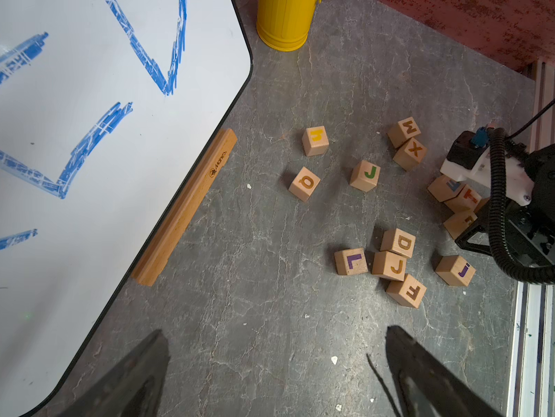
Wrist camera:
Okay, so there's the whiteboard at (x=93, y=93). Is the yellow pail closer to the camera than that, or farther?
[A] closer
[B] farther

[B] farther

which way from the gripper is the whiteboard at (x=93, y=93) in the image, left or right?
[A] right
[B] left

[B] left

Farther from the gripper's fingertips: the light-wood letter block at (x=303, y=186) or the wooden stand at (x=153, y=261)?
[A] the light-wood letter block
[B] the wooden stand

[A] the light-wood letter block

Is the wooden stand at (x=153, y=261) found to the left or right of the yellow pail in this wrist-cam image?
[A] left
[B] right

[A] left

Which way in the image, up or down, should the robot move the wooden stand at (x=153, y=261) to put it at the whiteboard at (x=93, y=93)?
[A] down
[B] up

[B] up

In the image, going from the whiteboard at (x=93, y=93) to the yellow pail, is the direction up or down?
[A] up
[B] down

[A] up

